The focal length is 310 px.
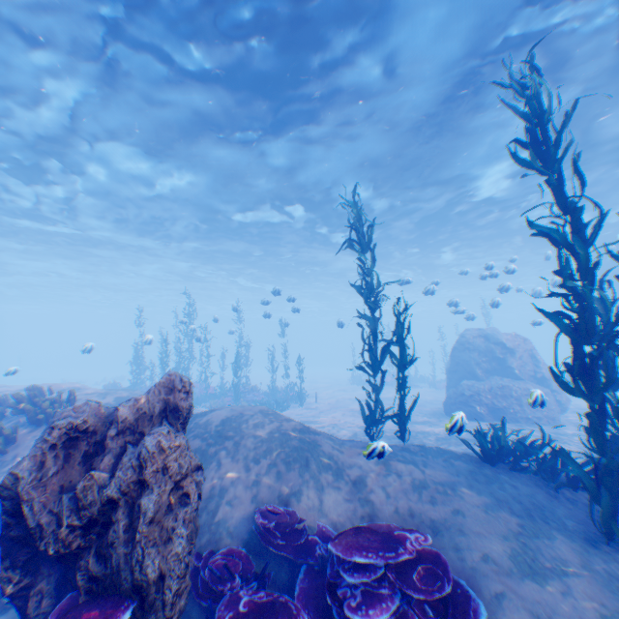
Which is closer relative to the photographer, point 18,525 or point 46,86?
point 18,525

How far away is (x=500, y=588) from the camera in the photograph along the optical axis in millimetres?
3682

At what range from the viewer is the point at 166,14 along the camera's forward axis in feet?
28.4

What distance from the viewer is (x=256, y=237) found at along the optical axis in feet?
83.1

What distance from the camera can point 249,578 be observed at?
3.68 meters

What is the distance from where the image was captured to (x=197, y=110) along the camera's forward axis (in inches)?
476

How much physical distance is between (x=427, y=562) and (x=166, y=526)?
9.76 ft

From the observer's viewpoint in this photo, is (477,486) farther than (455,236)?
No

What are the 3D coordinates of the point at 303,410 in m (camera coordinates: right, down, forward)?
(-0.36, 5.82, 17.83)

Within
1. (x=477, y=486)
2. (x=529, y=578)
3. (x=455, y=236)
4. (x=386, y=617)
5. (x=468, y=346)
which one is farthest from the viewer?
(x=455, y=236)

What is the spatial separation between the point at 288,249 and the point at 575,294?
24.7m

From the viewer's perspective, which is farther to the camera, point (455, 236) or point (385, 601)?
point (455, 236)

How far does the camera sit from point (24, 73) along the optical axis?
34.2ft

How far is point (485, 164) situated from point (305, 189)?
31.1 feet

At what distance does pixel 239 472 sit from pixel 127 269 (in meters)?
35.2

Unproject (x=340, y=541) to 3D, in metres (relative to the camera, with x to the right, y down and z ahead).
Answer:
(0.37, 2.75, 3.67)

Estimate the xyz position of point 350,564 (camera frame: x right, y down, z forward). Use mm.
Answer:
(463, 2869, 3484)

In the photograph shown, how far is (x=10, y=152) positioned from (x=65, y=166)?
202 centimetres

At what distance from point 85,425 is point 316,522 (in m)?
3.47

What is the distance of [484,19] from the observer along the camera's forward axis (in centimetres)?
891

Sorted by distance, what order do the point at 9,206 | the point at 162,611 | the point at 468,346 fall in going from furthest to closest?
the point at 9,206 → the point at 468,346 → the point at 162,611

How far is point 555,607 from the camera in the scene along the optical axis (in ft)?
11.3

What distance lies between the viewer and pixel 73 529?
10.2 ft
